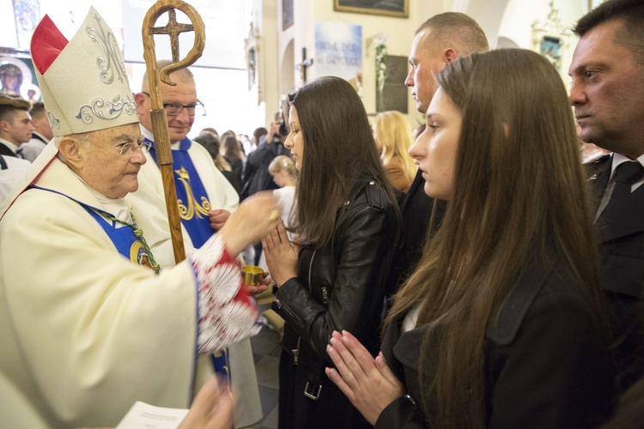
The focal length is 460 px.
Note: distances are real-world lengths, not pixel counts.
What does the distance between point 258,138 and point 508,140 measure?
24.6 feet

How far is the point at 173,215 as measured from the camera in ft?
5.90

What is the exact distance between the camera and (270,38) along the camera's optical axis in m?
12.5

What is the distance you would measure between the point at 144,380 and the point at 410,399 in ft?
2.19

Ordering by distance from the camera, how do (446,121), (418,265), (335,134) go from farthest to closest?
(335,134), (418,265), (446,121)

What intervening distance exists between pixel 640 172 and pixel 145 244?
167 centimetres

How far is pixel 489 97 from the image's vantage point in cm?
101

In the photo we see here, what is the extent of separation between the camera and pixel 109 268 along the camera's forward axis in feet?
4.04

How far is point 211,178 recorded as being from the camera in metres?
2.75

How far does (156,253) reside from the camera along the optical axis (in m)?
2.14

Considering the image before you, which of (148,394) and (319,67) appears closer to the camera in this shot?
(148,394)

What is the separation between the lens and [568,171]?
39.4 inches

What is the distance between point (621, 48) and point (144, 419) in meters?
1.71

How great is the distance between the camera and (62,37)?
5.02ft

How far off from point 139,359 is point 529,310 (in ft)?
2.98

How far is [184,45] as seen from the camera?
21.8ft

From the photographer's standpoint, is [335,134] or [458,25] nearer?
[335,134]

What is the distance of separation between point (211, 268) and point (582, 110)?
51.3 inches

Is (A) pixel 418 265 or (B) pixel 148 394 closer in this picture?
(B) pixel 148 394

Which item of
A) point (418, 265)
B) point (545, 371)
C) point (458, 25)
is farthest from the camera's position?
point (458, 25)

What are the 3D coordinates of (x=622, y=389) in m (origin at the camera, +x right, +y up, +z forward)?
(0.65, -0.38, 1.01)

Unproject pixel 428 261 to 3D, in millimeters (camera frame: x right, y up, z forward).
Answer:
(299, -131, 1293)

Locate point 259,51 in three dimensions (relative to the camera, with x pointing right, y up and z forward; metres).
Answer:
(-1.66, 4.36, 12.32)
